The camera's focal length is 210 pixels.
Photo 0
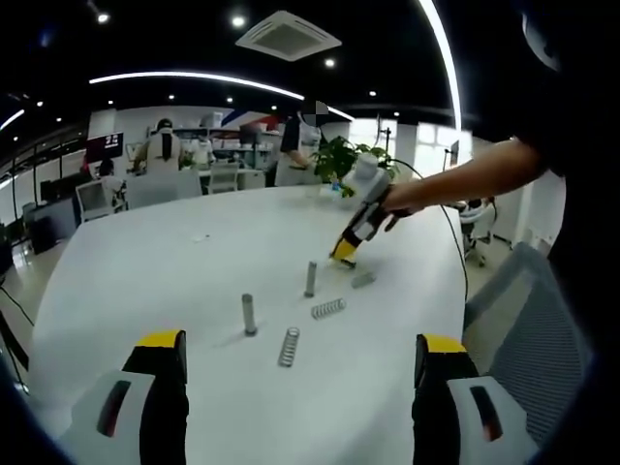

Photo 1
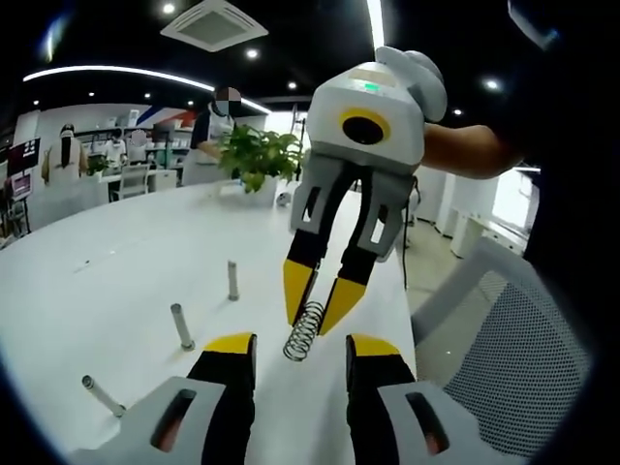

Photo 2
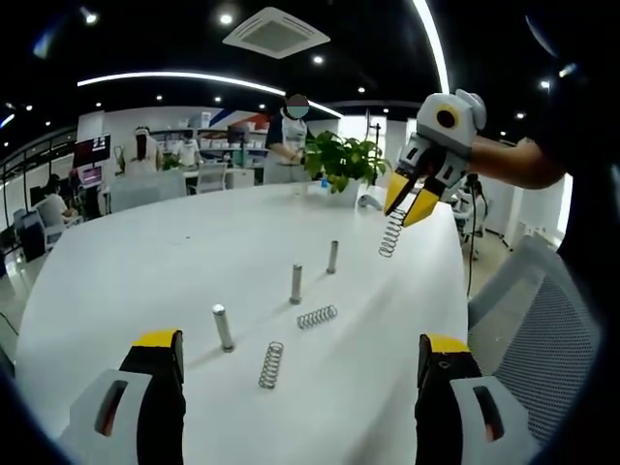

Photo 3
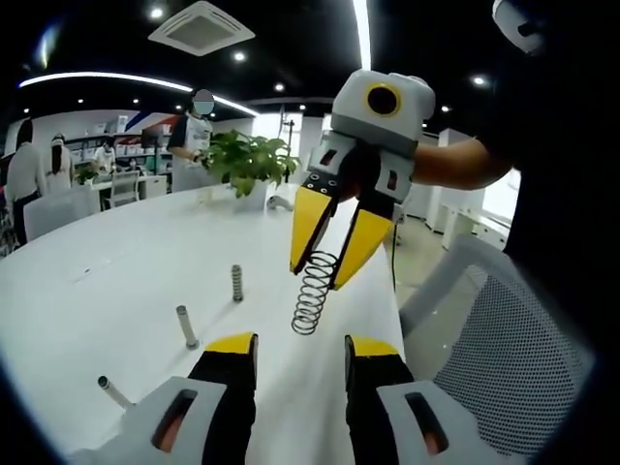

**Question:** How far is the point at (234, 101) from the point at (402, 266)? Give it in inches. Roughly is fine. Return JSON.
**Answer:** {"result_in": 211}

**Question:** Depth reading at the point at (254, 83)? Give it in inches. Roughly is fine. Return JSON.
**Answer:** {"result_in": 138}

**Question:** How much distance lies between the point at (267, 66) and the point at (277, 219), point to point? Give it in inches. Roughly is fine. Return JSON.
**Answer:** {"result_in": 157}

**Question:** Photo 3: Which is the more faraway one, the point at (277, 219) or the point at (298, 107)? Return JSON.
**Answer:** {"result": "point at (298, 107)"}

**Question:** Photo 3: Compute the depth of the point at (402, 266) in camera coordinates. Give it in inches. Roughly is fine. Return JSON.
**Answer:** {"result_in": 95}

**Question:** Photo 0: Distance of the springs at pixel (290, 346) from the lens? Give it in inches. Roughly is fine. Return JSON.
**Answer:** {"result_in": 8}

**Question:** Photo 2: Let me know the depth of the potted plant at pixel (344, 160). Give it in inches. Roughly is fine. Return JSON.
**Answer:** {"result_in": 32}

